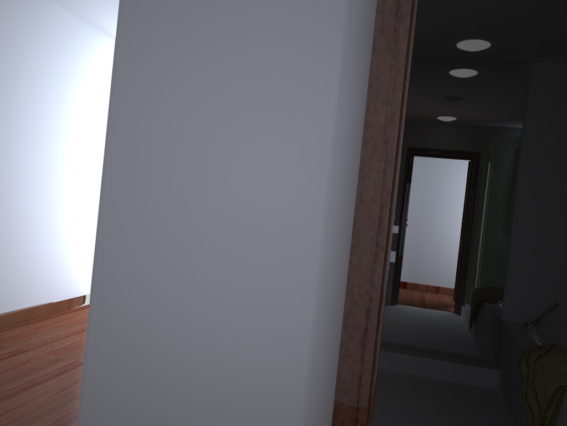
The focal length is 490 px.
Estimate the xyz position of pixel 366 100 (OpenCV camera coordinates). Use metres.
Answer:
(0.21, -0.28, 1.22)

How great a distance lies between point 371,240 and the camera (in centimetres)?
116

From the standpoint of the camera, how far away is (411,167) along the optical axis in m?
3.73

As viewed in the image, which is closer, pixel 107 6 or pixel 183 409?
pixel 183 409

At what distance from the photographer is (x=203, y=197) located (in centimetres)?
132

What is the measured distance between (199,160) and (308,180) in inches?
12.1

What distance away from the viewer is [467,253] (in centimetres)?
363

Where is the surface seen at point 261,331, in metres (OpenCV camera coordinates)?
(-0.06, 0.31, 1.28)

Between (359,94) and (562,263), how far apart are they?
296 cm

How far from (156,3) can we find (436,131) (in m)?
2.77

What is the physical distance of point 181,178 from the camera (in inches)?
52.8

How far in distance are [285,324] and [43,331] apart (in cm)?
299

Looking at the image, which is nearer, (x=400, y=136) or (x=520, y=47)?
(x=400, y=136)

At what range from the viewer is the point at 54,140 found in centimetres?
391

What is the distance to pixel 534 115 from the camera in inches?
139

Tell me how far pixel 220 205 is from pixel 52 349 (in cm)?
254

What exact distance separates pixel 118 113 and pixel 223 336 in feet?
2.25

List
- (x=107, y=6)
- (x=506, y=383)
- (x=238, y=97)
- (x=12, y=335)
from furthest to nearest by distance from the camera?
(x=107, y=6) → (x=12, y=335) → (x=506, y=383) → (x=238, y=97)

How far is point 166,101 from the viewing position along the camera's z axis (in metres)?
1.35

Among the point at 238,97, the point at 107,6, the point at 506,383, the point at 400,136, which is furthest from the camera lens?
the point at 107,6

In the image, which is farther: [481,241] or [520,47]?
[481,241]

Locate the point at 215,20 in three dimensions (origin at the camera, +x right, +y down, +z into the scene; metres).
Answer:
(-0.18, -0.52, 1.32)

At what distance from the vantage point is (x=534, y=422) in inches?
91.7
